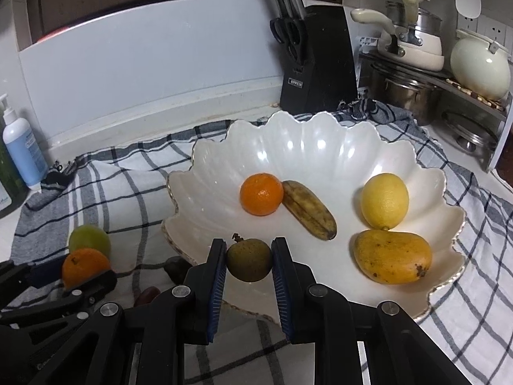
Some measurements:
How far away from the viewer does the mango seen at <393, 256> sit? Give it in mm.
164 millimetres.
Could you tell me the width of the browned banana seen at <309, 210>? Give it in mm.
30 millimetres.
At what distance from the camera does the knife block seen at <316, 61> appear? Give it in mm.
384 millimetres.
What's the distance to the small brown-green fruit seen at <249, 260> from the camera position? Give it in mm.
110 millimetres.
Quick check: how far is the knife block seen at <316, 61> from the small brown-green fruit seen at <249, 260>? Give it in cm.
39.3 centimetres.
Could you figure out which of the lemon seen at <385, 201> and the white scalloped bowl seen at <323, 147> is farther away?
The white scalloped bowl.
